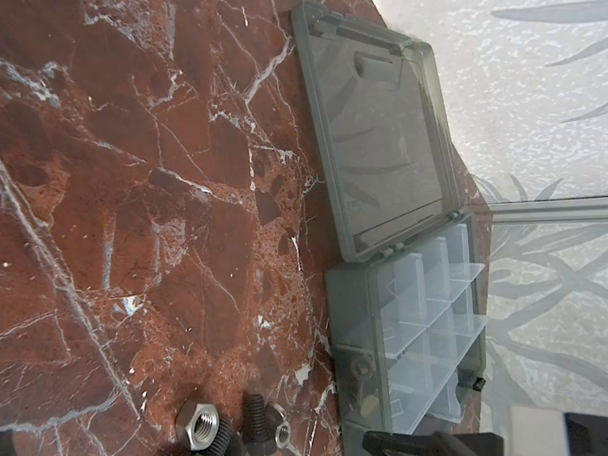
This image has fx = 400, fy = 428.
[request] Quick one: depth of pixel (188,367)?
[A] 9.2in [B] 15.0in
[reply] A
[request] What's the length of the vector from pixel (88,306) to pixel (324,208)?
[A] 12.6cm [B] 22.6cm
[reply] B
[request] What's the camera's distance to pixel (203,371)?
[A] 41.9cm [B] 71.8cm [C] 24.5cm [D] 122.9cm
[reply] C
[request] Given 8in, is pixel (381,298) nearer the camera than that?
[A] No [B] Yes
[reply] A
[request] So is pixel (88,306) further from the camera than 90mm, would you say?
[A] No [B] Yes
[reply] B
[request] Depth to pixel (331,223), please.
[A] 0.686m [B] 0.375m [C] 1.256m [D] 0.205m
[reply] B
